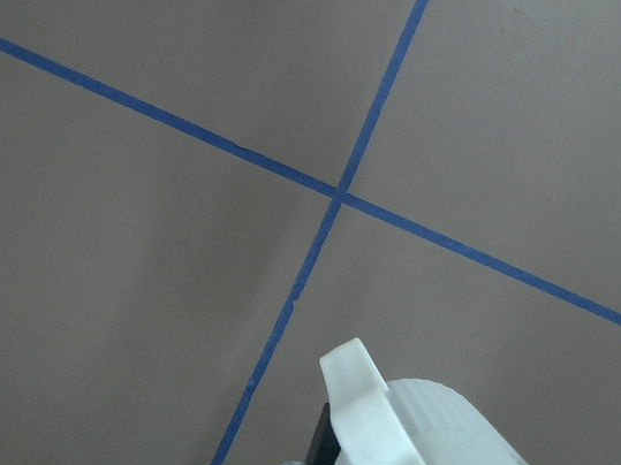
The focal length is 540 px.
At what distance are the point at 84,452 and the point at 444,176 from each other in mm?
402

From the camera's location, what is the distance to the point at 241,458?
493 millimetres

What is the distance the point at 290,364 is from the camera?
484 millimetres

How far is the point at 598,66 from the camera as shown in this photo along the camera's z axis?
465mm

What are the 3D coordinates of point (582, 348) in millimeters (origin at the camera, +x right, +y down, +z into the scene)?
(254, 108, 497)

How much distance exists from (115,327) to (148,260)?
0.215ft

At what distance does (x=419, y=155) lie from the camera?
18.37 inches

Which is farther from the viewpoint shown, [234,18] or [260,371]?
[260,371]

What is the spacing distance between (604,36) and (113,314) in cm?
49.4

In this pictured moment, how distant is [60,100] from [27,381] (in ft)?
0.799

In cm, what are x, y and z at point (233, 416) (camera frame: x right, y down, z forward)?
(-6.9, 16.5, 48.7)

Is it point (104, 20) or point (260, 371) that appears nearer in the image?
point (104, 20)

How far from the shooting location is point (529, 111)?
467 millimetres

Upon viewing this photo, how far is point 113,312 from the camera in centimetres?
46.9

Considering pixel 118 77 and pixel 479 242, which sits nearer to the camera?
pixel 118 77

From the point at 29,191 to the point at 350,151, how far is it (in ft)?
0.893

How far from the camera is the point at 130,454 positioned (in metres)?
0.486

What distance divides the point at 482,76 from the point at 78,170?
35.3cm

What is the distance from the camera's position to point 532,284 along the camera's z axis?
0.487m

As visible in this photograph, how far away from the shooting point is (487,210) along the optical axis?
47.6 cm

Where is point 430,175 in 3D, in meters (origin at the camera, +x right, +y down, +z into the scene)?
(0.106, -0.050, 0.469)
